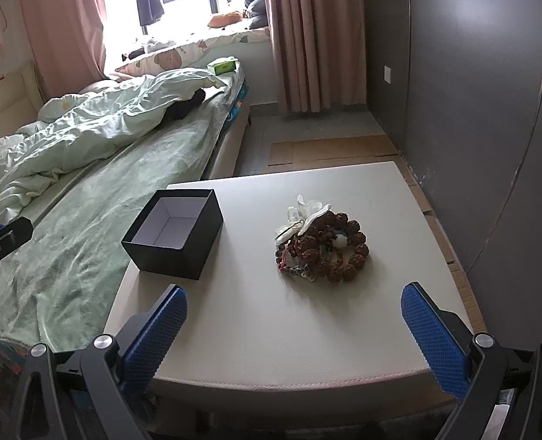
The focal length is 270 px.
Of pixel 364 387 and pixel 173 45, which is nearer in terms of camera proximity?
pixel 364 387

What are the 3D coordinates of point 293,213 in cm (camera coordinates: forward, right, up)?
(34.4, 2.9, 0.8)

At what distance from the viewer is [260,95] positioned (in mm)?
1750

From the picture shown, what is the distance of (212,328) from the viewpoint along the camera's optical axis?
0.28 meters

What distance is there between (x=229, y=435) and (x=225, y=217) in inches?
21.58

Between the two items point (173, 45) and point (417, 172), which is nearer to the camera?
point (417, 172)

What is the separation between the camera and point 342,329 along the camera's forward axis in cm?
25.5

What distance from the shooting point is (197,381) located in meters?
0.23

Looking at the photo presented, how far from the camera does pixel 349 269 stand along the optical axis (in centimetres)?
29.0

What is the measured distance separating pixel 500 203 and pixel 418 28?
744 mm

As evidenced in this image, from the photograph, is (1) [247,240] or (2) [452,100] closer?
(1) [247,240]

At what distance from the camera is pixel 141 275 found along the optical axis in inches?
13.86

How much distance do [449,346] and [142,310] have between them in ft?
1.11

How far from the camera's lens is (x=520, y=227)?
0.43 metres

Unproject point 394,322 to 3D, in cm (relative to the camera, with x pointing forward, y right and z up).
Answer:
(24.5, 12.7, -10.9)

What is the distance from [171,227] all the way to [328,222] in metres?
0.25

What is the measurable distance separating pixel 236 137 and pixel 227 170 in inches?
11.33

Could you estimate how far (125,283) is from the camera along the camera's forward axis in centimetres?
34.3

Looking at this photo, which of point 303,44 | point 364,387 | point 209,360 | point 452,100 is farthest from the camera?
point 303,44

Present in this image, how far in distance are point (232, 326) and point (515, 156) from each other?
2.252 feet

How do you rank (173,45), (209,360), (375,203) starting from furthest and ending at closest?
1. (173,45)
2. (375,203)
3. (209,360)

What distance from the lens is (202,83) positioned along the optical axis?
854mm

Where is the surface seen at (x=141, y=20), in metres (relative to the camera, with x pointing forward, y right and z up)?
(1.606, -1.155, 1.671)
